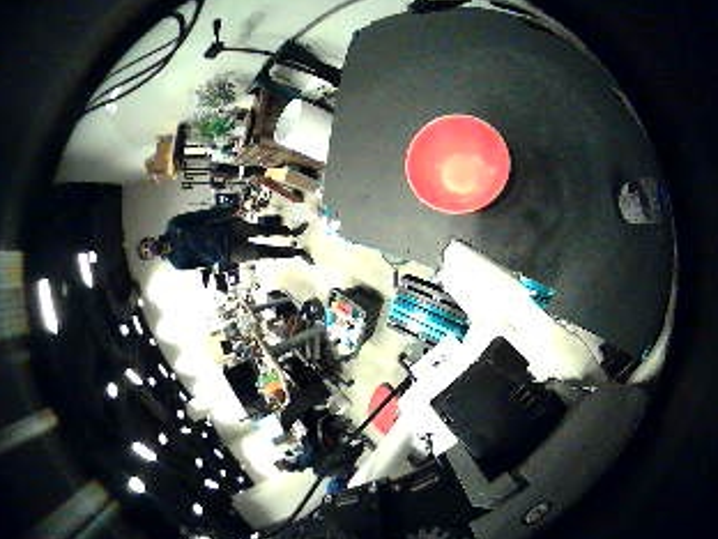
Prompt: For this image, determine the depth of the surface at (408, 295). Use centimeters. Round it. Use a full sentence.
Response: In this image, the depth of the surface at (408, 295) is roughly 54 cm.

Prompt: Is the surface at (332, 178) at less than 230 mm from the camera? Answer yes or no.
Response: No

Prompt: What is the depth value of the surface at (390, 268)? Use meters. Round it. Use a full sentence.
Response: The distance from the camera to the surface at (390, 268) is 1.51 m.

